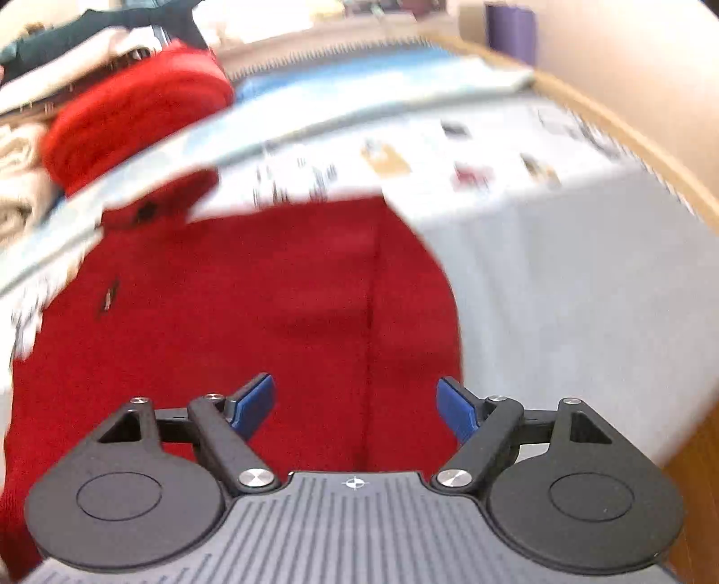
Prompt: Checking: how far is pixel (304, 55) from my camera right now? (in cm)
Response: 106.3 centimetres

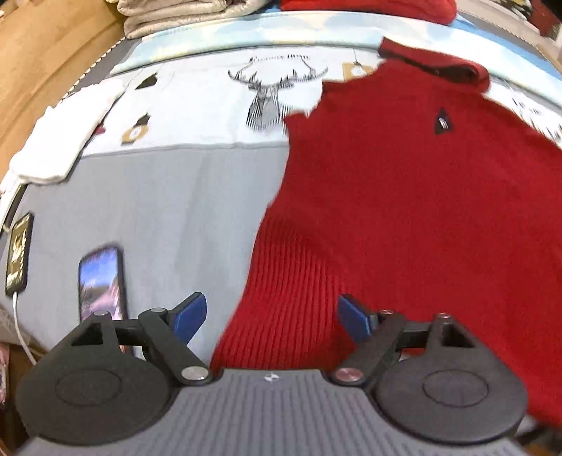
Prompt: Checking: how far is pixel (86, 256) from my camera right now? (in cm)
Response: 28.8 centimetres

